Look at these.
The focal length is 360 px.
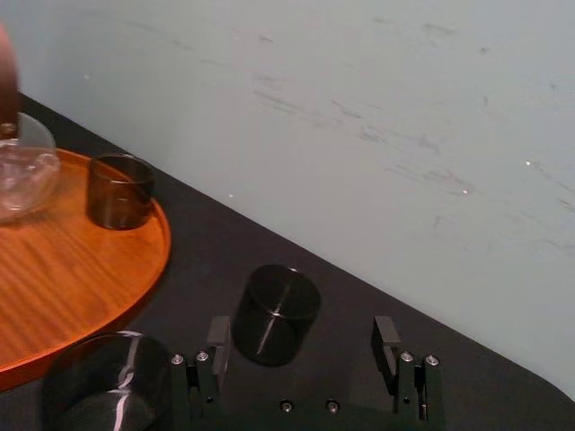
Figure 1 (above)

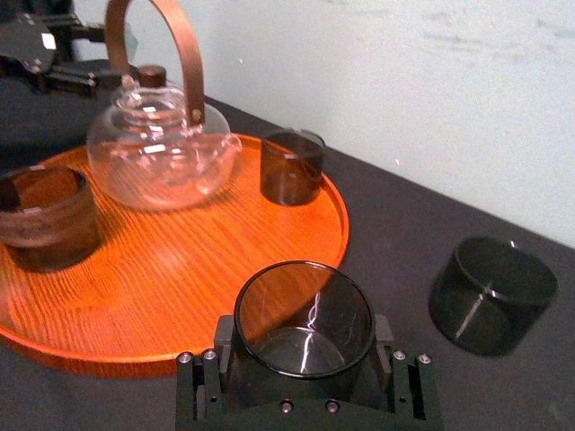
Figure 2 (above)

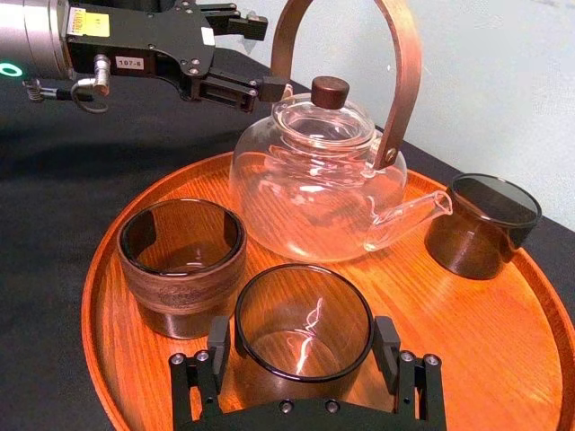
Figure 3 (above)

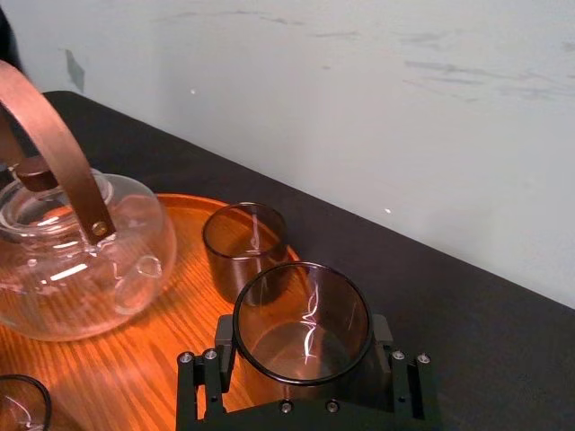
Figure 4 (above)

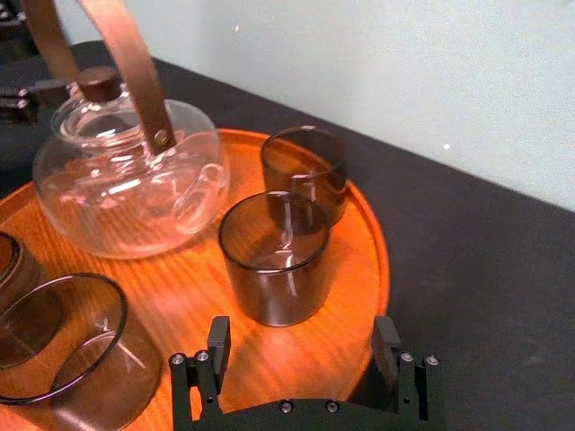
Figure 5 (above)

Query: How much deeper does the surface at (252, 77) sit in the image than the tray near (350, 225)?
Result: 211mm
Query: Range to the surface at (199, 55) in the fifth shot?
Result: 556mm
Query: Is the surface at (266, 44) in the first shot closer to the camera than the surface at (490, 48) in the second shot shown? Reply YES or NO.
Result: NO
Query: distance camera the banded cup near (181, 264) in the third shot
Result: 249mm
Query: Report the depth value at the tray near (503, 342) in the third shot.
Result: 240mm
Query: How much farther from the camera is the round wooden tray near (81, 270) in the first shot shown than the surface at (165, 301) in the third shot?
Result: 136mm
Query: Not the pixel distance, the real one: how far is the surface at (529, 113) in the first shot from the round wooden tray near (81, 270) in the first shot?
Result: 463mm
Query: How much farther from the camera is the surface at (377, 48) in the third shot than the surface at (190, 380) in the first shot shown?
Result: 352mm
